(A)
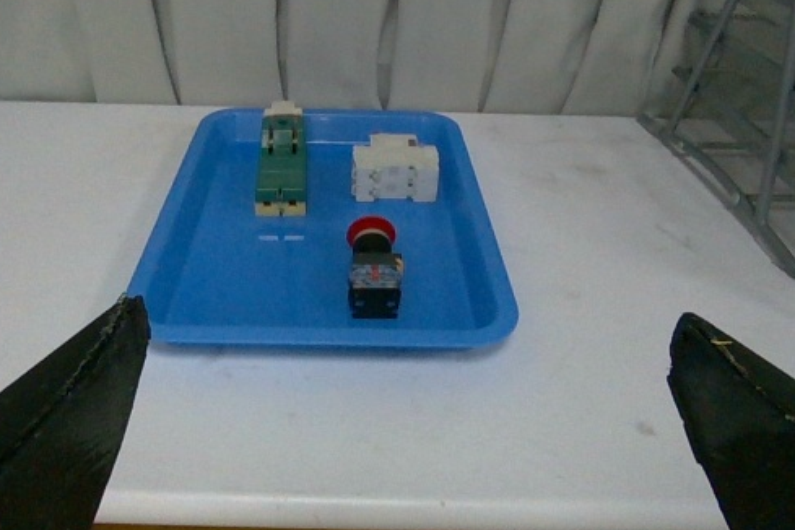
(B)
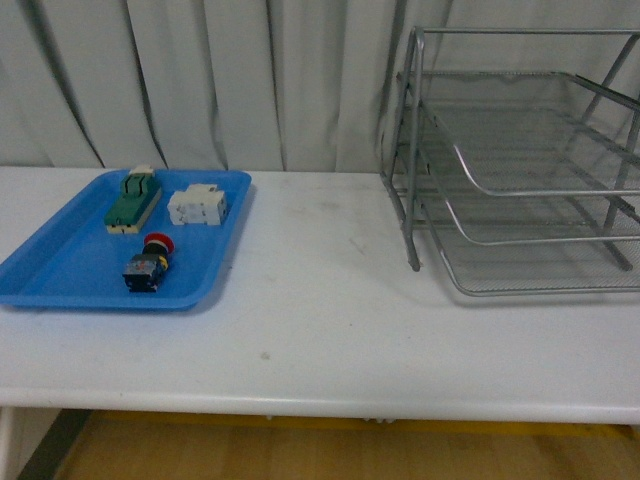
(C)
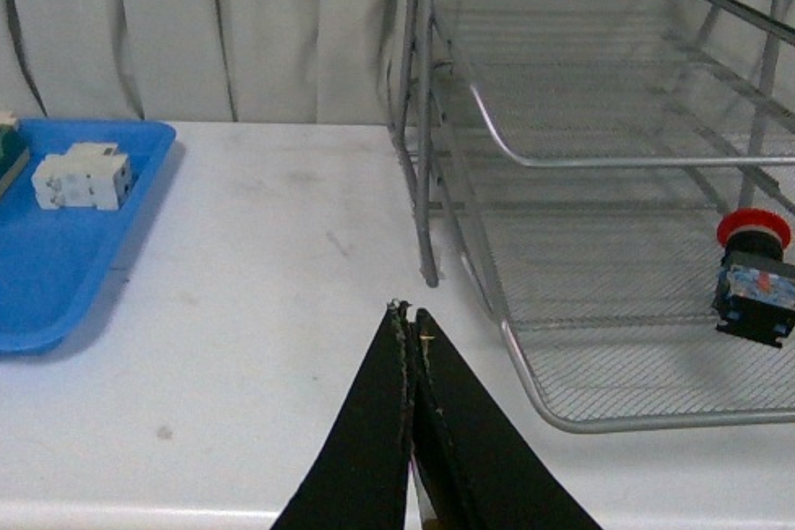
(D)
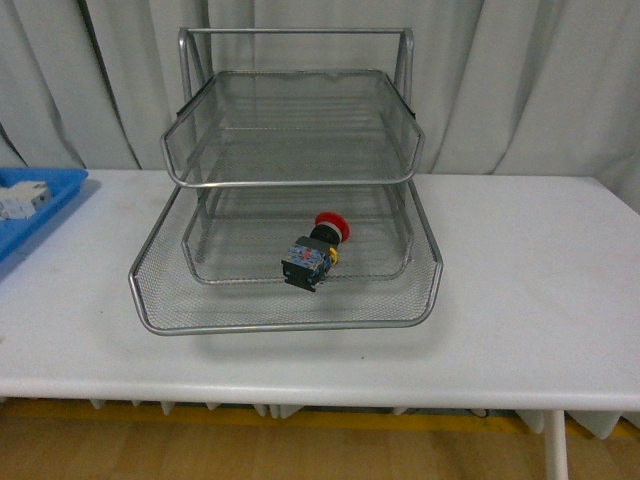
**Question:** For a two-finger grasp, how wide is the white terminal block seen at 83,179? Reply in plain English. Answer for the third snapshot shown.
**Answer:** Looks like 8.1 cm.

